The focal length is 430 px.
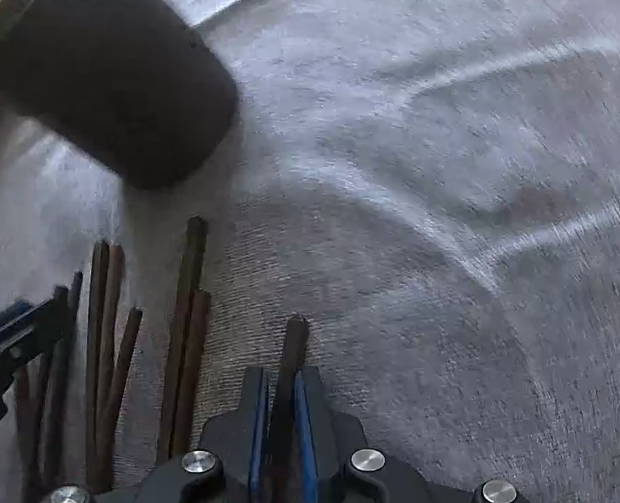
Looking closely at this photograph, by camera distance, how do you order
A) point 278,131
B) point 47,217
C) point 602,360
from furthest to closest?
point 47,217
point 278,131
point 602,360

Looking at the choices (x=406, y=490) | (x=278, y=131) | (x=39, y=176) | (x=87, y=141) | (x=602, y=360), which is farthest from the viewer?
(x=39, y=176)

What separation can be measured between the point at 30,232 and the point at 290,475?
20.9 centimetres

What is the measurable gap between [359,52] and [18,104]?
132 mm

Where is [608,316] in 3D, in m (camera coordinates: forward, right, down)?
(0.097, 0.085, 0.017)

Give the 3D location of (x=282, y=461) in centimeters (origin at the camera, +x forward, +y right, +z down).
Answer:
(12.0, -0.8, 6.5)

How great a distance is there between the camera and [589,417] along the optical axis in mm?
90

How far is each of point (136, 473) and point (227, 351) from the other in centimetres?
6.3

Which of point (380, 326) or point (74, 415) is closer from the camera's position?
point (380, 326)

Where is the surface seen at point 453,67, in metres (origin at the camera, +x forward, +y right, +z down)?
(0.141, 0.054, -0.068)

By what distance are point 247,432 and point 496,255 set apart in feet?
0.275

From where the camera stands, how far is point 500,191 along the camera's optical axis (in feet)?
0.397

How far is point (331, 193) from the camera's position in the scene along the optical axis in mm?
143

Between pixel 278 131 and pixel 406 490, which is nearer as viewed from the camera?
pixel 406 490

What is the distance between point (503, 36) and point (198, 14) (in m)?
0.172

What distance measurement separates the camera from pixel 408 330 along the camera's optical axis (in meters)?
0.119

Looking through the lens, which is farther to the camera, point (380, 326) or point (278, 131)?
point (278, 131)

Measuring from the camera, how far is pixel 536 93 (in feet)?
0.410

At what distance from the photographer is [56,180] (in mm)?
221

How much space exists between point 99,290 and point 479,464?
16.3cm

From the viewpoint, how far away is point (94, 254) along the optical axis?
0.179 metres

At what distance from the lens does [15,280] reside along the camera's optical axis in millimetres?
210

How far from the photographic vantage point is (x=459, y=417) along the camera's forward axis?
0.105 meters
